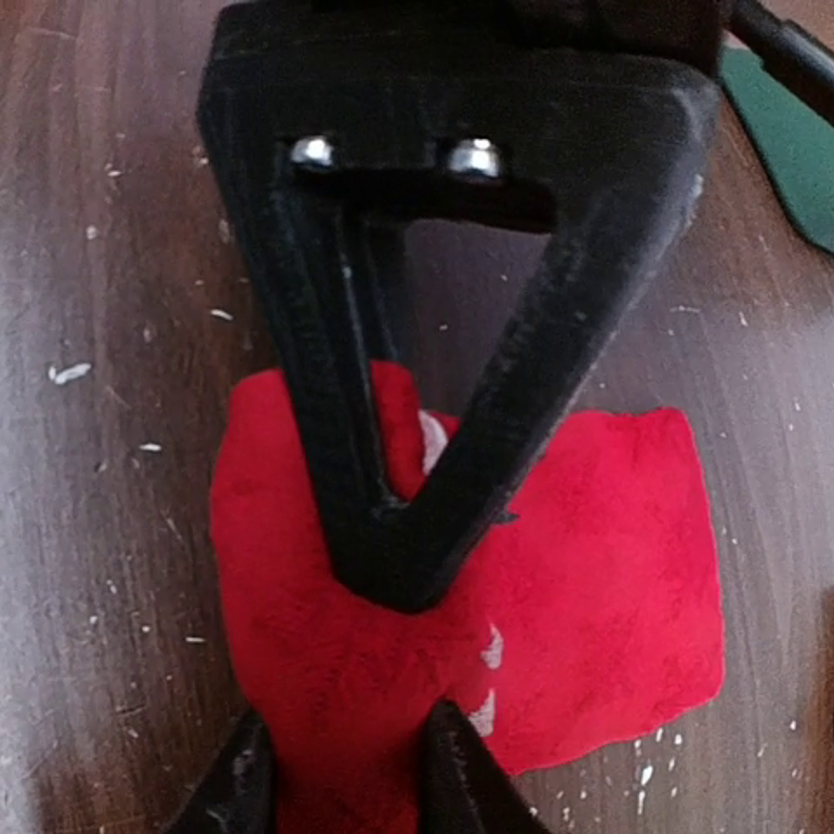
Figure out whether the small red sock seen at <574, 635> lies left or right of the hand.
Right
